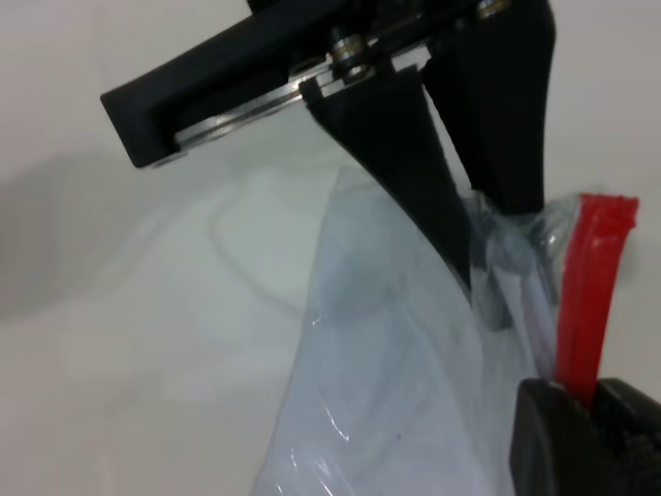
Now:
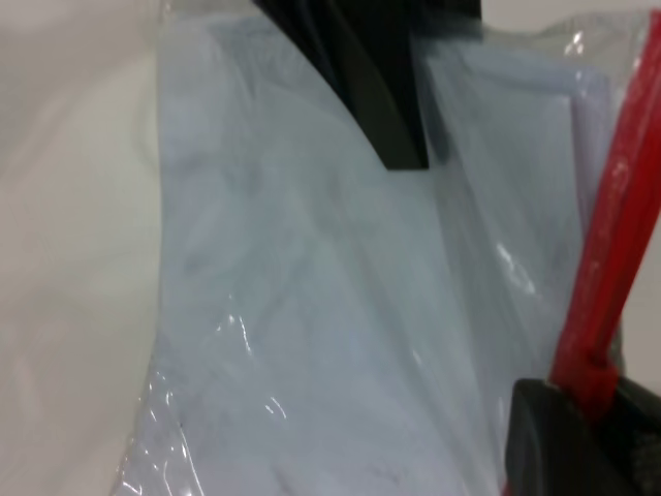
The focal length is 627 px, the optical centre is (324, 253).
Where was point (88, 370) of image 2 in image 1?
[164, 463]
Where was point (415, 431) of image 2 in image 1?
out of view
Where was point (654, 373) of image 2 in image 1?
out of view
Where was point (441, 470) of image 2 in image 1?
out of view
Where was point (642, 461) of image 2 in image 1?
on the gripper
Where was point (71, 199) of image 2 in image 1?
[156, 298]
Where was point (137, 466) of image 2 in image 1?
out of view
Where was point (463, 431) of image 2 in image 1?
out of view
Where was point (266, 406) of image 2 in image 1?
out of view
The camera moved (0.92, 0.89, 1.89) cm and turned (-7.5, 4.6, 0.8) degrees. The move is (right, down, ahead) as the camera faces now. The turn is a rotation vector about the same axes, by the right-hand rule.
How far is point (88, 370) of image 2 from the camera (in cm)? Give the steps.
In image 1: (164, 463)
Lens distortion: small
With the camera's turn undone = (164, 463) rotated by (7.5, -4.6, -0.8) degrees = (118, 381)
Parallax in x = 118 - 88 = 30 px
Pixels from centre = 118 - 324 = -206 px
Depth = (focal length * move right - pixels from centre * move ahead) / parallax = (627 * 0.92 - (-206) * 1.89) / 30 = (576.84 - (-389.34)) / 30 = 966.18 / 30 = 32.2 cm
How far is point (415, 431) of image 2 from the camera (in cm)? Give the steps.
In image 1: out of view, so can't triangulate
Depth: about 27.1 cm
